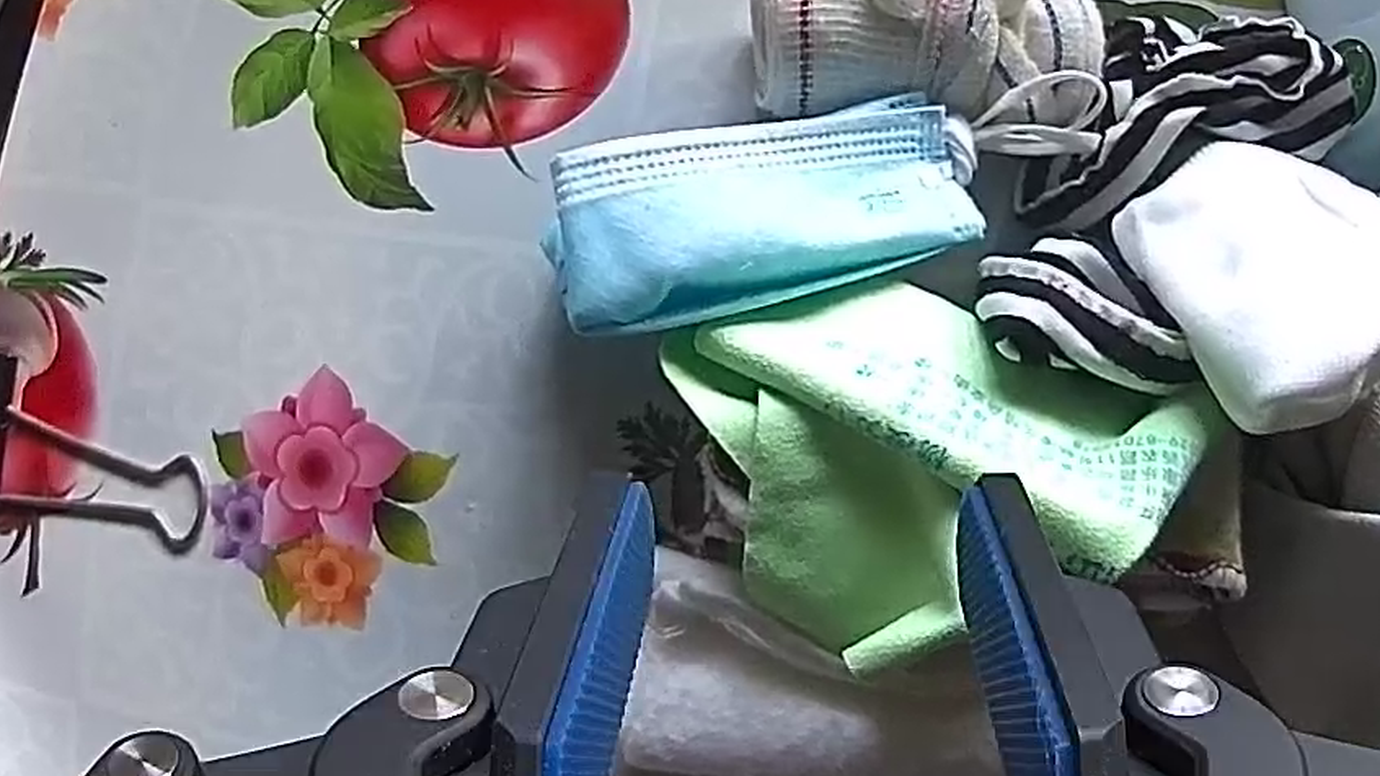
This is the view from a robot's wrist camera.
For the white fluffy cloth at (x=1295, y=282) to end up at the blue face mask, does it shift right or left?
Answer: left
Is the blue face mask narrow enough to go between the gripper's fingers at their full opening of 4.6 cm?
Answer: yes
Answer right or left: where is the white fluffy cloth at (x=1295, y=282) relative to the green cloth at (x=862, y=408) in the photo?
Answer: right
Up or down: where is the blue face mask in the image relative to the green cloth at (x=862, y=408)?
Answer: up
